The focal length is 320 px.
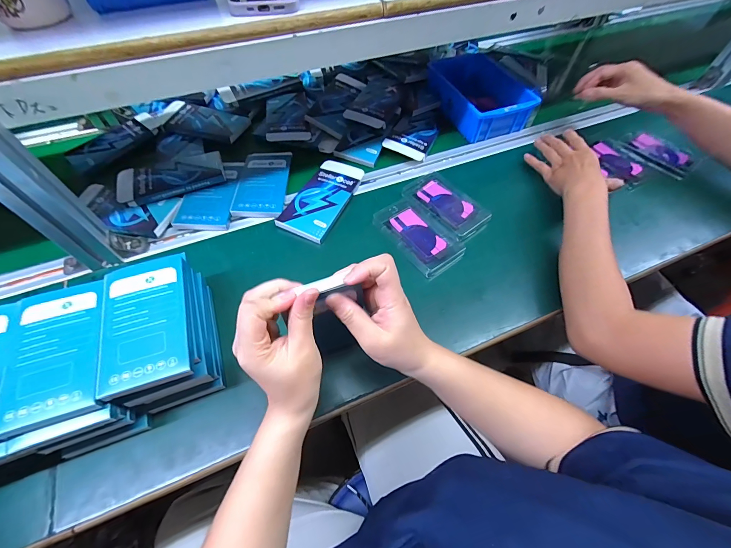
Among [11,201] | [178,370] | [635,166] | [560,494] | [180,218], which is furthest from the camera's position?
[635,166]

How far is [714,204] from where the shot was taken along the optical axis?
0.561 m

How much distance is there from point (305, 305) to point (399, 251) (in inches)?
9.24

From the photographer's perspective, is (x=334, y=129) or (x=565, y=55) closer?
(x=334, y=129)

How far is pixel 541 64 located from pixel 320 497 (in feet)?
3.383

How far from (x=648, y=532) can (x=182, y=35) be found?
526mm

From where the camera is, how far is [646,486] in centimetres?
20.1

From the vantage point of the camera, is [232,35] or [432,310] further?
[432,310]

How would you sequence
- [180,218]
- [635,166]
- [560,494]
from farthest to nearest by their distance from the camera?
[635,166] > [180,218] > [560,494]

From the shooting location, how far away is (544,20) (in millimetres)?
459

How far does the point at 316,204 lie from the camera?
1.613 ft

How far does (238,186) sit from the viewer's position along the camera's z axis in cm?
50.9

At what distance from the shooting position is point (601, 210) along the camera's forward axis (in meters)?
0.406

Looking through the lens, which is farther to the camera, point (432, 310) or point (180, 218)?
point (180, 218)

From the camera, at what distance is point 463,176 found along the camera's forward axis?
0.540m

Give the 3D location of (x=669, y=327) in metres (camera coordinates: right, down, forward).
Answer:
(0.289, 0.051, 0.301)

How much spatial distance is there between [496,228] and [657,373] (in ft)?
0.838

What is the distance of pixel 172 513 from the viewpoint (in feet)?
1.659

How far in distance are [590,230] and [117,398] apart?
0.552m

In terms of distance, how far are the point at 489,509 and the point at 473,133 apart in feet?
1.864

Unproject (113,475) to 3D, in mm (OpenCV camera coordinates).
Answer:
(-247, 197, 310)

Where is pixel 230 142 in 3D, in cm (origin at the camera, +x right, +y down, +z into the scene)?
(-24.6, -24.0, 57.6)

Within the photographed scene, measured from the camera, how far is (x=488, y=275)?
445 mm
